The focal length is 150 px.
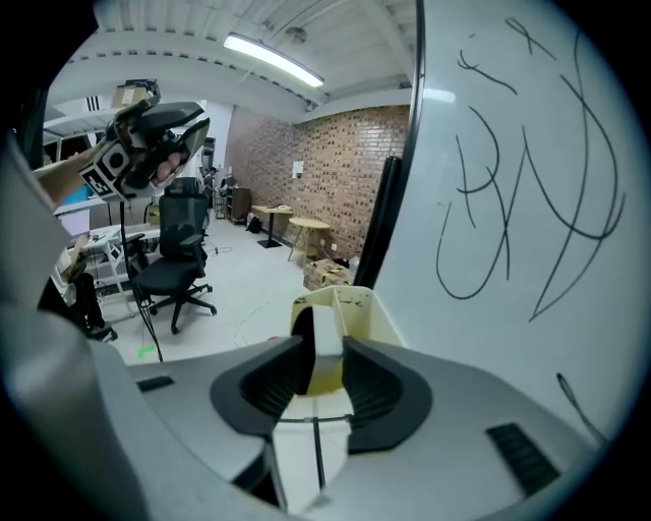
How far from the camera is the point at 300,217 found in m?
2.755

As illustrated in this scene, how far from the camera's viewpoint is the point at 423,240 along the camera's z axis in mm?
109

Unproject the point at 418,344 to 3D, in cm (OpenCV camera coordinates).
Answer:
(7.0, 6.3, 9.6)

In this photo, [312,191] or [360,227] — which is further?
[312,191]

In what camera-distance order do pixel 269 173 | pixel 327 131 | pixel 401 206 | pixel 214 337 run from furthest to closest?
pixel 269 173
pixel 327 131
pixel 214 337
pixel 401 206

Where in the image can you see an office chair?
[173,270]

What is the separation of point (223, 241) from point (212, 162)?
16.110 ft

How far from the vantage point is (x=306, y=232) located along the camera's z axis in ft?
7.673

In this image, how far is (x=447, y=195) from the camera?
0.285 feet

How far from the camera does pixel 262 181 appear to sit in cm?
342.4

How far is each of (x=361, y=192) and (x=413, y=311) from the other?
2.039 m

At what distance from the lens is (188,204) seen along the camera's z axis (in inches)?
37.73

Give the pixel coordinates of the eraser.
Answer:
(326,341)

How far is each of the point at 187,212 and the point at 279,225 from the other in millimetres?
2283

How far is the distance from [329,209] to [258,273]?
1396mm

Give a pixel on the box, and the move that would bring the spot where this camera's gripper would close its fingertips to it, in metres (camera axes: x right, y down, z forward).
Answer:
(374, 310), offset (0.060, 0.001, 0.046)

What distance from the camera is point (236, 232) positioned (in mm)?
3461

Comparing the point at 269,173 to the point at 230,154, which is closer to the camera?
the point at 269,173

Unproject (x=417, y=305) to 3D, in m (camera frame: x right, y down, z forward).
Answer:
(0.072, 0.036, 0.107)

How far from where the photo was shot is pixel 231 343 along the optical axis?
3.298 ft
